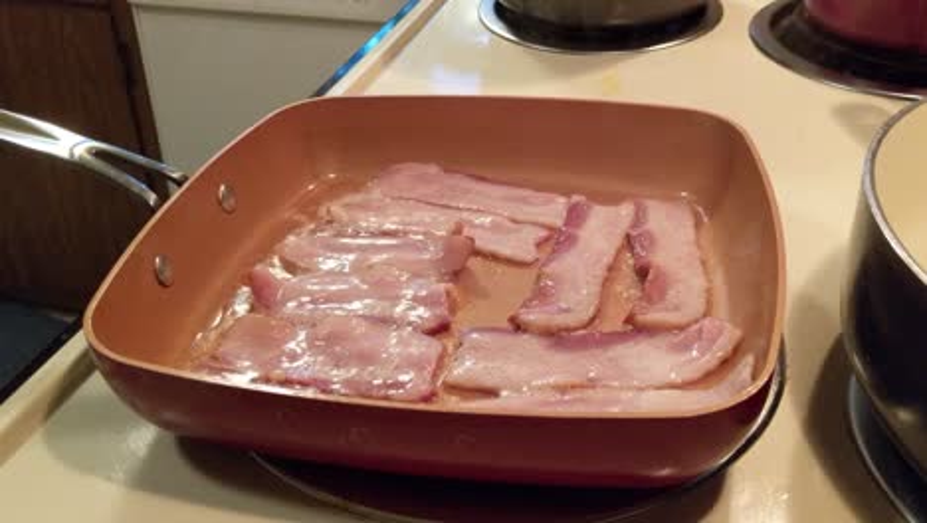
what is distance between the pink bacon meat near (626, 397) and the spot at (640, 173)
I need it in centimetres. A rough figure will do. Around 19 cm.
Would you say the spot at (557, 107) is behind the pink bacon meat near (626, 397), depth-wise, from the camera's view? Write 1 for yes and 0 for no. 1
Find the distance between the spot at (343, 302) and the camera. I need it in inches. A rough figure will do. Roughly 27 in from the viewpoint.
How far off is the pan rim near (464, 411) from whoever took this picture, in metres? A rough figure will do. 0.54 m or so.
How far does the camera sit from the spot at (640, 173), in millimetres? Estimated at 760 mm.
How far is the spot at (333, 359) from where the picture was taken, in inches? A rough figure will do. It's roughly 25 in from the lens.
